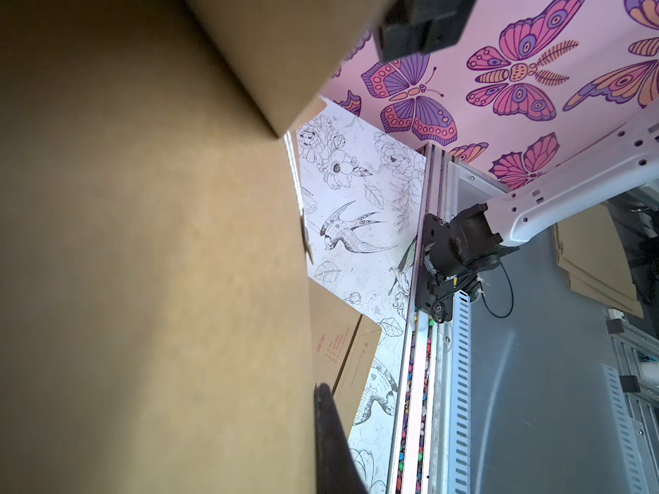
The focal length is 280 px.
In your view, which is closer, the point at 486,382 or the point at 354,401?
the point at 354,401

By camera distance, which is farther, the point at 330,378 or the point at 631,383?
the point at 631,383

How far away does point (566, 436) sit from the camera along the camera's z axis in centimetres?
51.5

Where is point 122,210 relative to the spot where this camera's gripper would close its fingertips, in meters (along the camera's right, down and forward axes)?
(-0.026, -0.054, -0.056)

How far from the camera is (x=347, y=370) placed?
1.322 feet

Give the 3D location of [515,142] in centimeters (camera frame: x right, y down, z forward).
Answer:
(41.2, -21.9, 64.1)

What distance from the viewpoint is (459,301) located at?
537 mm

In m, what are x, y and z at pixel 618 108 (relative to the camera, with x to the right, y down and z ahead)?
(0.534, -0.241, 0.545)

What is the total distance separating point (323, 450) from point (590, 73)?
0.72m

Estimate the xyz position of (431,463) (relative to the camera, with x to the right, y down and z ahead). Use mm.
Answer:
(142, 285, 404)

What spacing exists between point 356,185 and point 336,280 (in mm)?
195

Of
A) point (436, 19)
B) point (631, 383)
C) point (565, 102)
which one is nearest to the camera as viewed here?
point (436, 19)

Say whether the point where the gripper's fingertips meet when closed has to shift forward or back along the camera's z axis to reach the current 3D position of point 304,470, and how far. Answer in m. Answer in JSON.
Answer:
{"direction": "back", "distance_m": 0.037}

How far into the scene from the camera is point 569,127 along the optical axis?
1.938 feet

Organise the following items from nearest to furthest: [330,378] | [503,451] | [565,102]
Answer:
1. [330,378]
2. [503,451]
3. [565,102]

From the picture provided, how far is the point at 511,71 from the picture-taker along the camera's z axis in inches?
21.16

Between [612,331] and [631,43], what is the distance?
557 mm

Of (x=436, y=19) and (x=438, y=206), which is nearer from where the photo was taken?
(x=436, y=19)

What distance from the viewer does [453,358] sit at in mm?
482

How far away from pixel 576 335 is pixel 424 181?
44.6 centimetres

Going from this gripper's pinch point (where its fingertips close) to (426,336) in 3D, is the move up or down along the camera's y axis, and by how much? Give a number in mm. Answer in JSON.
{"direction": "down", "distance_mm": 93}

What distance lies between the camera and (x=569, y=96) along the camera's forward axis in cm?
54.9

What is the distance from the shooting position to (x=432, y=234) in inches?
22.20

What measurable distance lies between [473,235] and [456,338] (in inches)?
6.94

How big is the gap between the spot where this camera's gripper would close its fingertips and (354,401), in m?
0.34

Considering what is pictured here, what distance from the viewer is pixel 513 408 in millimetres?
493

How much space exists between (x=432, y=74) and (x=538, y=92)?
7.95 inches
